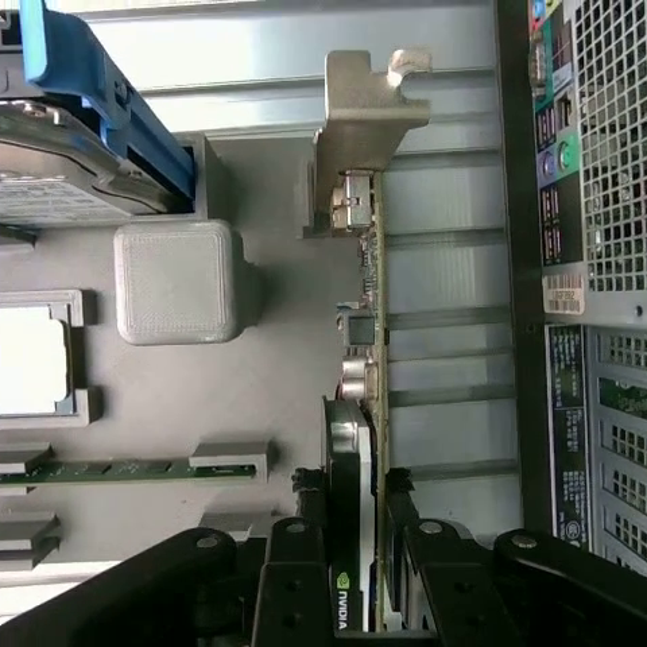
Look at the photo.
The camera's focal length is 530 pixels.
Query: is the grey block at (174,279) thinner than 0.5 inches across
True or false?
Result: false
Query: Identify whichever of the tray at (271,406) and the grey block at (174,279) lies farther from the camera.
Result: the tray
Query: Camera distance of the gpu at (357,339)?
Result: 6.2 inches
